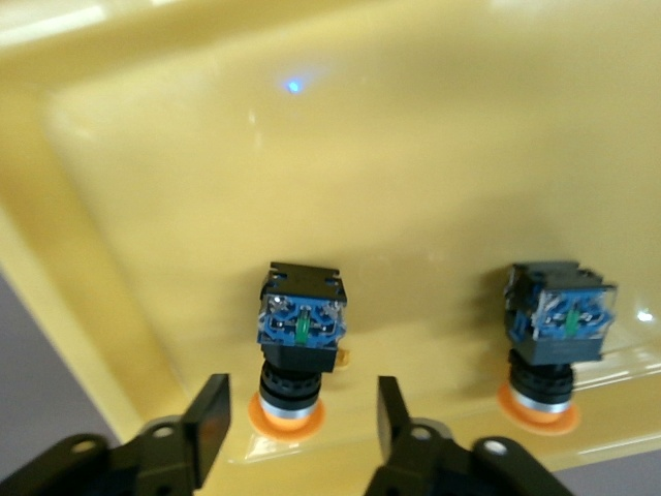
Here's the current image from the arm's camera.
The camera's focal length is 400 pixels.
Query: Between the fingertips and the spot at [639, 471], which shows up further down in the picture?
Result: The spot at [639, 471].
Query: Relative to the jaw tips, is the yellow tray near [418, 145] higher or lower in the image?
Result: Higher.
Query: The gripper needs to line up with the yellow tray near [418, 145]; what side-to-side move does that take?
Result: Right 4.7 cm.
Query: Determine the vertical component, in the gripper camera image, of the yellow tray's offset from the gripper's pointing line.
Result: Up 10.2 cm.
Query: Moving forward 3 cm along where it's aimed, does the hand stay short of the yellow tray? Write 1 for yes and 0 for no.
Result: 0
